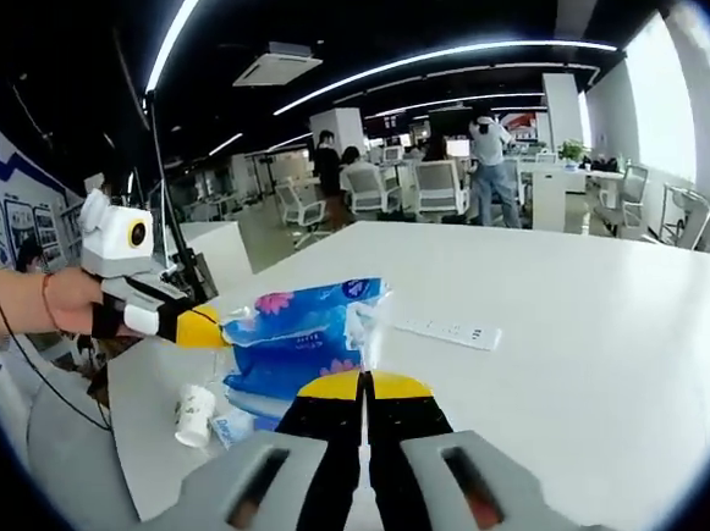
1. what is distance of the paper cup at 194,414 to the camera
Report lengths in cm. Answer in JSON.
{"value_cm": 26.4}
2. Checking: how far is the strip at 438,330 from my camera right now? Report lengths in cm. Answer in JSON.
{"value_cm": 43.4}
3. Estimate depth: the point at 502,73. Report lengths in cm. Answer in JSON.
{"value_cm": 365.3}
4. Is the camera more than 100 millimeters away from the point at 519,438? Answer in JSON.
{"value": true}
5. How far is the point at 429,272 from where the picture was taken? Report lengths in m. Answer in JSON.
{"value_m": 0.638}
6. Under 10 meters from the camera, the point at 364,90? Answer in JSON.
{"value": true}
